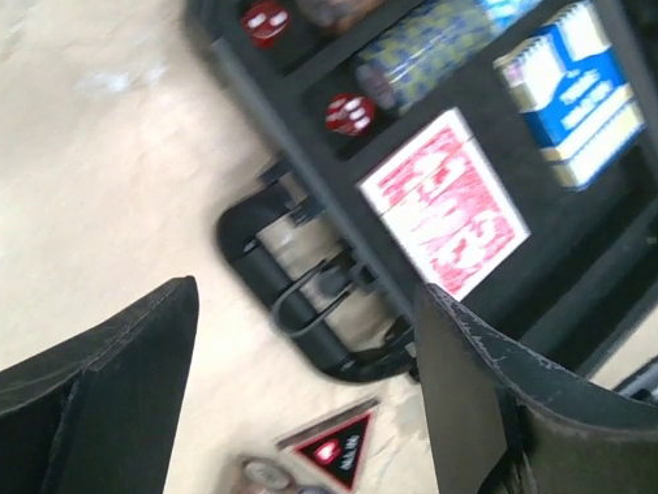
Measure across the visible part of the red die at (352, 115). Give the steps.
Physical size ≈ 2.5 cm
Edge pixels: (327, 110), (373, 119)
Size in the image = √((373 − 327)² + (119 − 110)²) = 47 px
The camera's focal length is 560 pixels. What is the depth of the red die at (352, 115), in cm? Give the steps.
Depth = focal length × physical size ÷ size in the image = 560 × 2.5 ÷ 47 = 29.8 cm
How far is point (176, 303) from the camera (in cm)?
12.6
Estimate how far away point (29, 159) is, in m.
0.280
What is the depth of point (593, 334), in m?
0.381
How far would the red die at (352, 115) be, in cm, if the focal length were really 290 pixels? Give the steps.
Depth = focal length × physical size ÷ size in the image = 290 × 2.5 ÷ 47 = 15.4 cm
